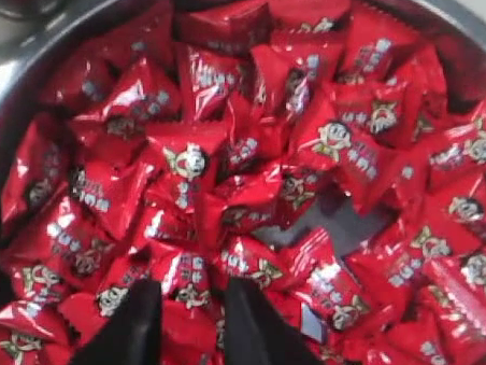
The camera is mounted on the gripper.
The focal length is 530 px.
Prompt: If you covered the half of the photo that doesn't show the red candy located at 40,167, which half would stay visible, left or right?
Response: left

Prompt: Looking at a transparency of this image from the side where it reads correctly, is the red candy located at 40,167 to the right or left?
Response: left

